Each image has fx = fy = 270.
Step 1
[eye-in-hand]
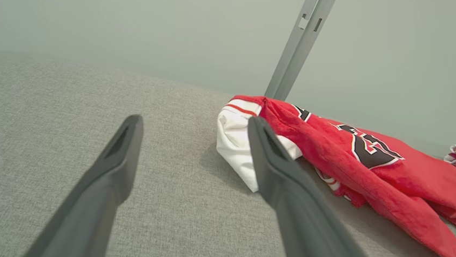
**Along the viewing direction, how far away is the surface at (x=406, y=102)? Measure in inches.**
35.1 inches

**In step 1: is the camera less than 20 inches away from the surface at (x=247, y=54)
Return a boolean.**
False

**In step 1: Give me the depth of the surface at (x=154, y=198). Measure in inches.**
9.3 inches

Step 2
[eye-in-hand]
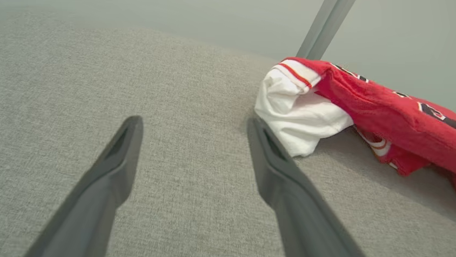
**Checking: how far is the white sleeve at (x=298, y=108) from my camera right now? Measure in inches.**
9.9 inches

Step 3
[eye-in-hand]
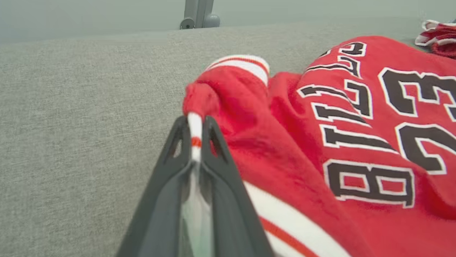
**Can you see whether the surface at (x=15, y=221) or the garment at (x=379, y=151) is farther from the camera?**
The garment at (x=379, y=151)

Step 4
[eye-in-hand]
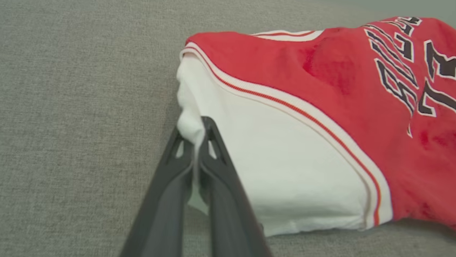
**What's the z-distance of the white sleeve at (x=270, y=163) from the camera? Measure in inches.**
5.6 inches

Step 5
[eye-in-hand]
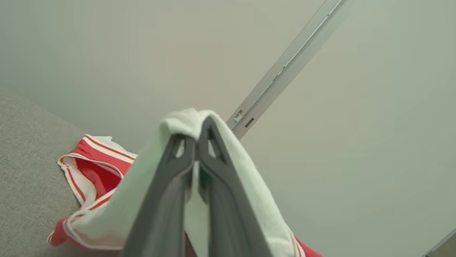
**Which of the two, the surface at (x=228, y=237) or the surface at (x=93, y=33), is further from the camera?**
The surface at (x=93, y=33)

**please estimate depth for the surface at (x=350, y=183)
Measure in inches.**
38.8 inches

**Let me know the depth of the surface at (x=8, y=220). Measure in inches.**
8.2 inches

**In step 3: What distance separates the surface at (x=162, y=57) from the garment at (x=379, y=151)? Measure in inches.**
7.8 inches

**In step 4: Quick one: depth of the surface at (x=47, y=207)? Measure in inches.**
5.2 inches

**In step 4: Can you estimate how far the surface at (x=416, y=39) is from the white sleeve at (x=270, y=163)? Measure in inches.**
9.3 inches

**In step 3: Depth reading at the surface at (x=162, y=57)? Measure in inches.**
10.3 inches

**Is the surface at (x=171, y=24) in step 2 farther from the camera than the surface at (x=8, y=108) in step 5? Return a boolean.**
True

